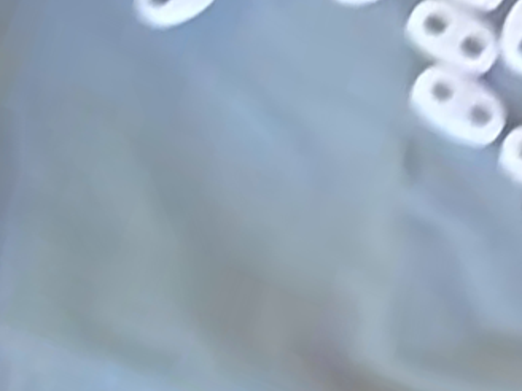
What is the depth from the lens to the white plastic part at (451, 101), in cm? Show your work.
Edge pixels: (413, 84), (503, 129)
True span across the line of sight ≈ 2.3 cm
Apparent span = √((503 − 413)² + (129 − 84)²) = 101 px
Focal length ≈ 990 px
Depth = focal length × true span / apparent span = 990 × 2.3 / 101 = 22.5 cm
